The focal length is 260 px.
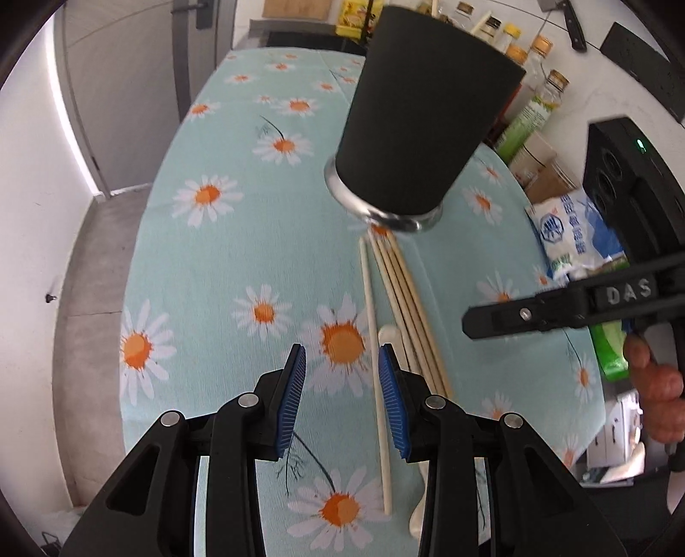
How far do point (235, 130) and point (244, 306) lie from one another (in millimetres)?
210

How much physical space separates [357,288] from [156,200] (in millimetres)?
186

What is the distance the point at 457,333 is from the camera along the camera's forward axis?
0.604 ft

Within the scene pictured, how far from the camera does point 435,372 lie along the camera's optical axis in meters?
0.16

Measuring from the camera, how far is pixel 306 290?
0.567ft

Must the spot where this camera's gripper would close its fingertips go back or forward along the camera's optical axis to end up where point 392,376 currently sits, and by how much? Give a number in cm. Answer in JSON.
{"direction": "back", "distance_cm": 3.4}

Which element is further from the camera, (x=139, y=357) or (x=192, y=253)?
(x=192, y=253)

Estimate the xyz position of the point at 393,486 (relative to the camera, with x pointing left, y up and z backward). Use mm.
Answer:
(-30, -122, -125)

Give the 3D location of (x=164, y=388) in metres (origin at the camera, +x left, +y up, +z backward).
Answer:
(0.107, -0.060, -0.122)

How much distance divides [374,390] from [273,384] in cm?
8.2

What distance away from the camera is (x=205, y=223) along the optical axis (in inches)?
7.00

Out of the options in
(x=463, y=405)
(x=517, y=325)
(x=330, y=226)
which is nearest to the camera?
(x=517, y=325)

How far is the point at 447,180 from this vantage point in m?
0.18

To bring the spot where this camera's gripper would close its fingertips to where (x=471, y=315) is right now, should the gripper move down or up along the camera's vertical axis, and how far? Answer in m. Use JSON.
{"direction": "up", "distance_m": 0.019}

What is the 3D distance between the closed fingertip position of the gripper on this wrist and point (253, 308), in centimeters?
6.7

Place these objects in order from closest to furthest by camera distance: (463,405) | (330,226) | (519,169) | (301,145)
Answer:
(463,405), (330,226), (301,145), (519,169)

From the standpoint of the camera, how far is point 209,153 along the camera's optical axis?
214 mm

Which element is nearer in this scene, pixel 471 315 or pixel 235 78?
pixel 471 315

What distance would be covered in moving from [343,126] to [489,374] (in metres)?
0.30

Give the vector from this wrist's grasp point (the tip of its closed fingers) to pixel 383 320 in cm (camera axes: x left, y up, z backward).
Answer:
(-2.7, 1.2, -4.5)

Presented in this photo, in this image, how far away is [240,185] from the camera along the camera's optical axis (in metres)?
0.20

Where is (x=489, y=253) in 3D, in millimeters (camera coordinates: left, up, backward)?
(-145, 33, -235)

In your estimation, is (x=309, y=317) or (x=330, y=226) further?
(x=330, y=226)

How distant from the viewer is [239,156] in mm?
219

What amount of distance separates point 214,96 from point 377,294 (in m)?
0.36

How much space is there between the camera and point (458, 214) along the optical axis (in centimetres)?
24.9

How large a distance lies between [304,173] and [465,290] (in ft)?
0.57
